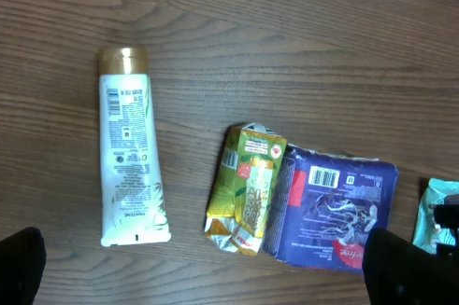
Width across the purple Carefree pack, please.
approximately 130mm
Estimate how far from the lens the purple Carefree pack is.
approximately 316mm
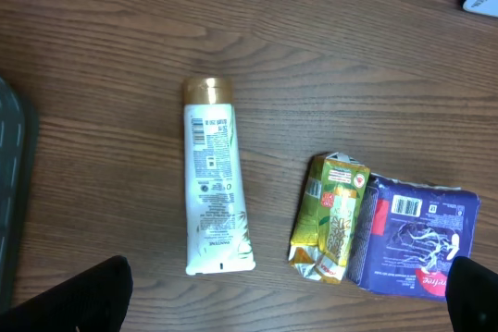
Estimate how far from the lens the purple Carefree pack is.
approximately 316mm
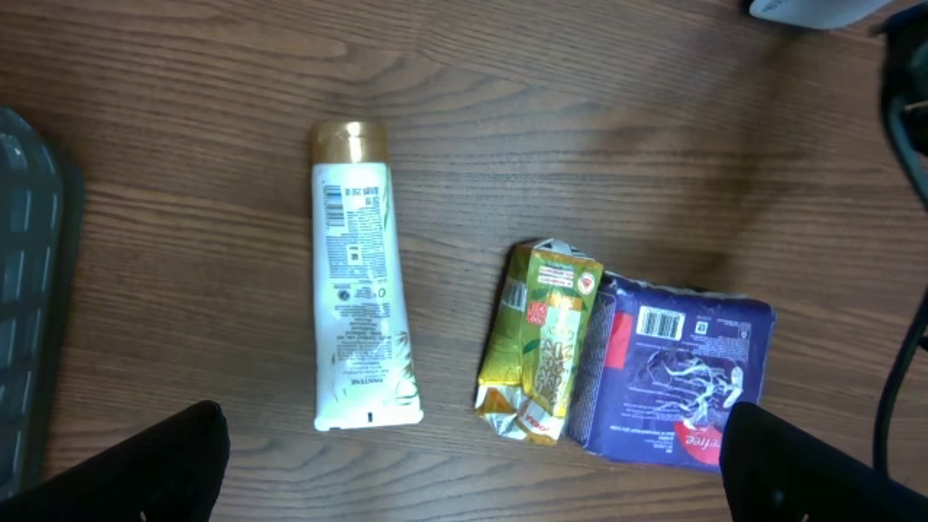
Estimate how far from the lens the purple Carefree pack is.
approximately 316mm
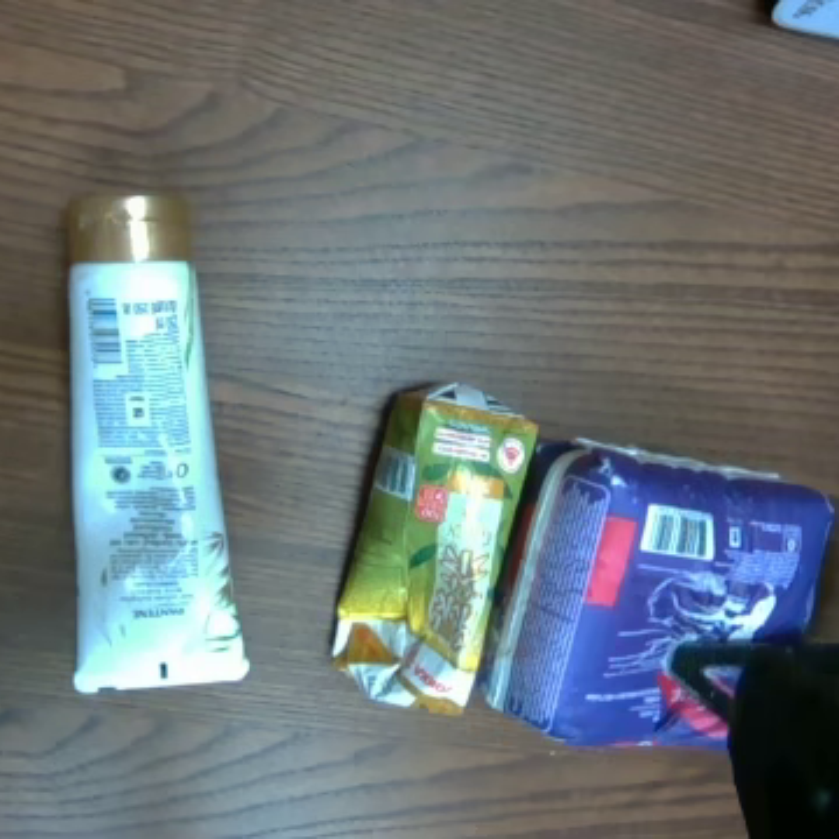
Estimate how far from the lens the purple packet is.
approximately 315mm
